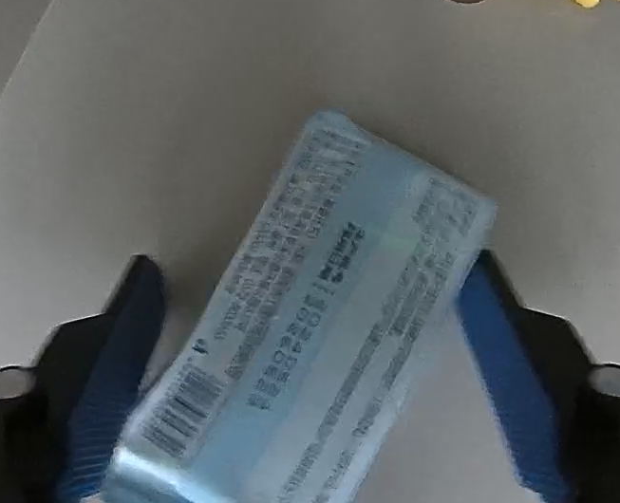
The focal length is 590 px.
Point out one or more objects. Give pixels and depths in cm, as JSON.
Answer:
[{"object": "white table", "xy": [312, 45], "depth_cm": 14.1}, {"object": "light blue wrapped pack", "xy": [312, 339], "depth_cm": 10.1}]

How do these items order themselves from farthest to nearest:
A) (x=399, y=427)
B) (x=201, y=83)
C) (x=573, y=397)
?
(x=201, y=83) > (x=399, y=427) > (x=573, y=397)

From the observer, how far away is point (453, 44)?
0.458 ft

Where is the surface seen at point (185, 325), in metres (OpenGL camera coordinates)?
(-0.027, -0.017, -0.126)

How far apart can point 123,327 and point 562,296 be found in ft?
0.302

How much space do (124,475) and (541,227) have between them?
0.335 ft

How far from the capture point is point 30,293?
0.129 metres

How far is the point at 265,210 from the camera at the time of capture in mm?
107

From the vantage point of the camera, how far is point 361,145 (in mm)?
110

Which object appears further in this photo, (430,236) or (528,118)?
(528,118)

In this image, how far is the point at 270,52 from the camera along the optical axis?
0.464 feet

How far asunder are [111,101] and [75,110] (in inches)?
0.40

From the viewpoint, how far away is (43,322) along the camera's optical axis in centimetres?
12.7

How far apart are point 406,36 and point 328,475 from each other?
0.106 metres

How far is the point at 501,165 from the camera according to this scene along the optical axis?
13.1 cm

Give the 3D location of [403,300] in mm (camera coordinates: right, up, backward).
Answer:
(16, -9, -104)

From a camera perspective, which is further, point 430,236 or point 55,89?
point 55,89

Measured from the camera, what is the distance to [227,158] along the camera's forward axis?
135mm
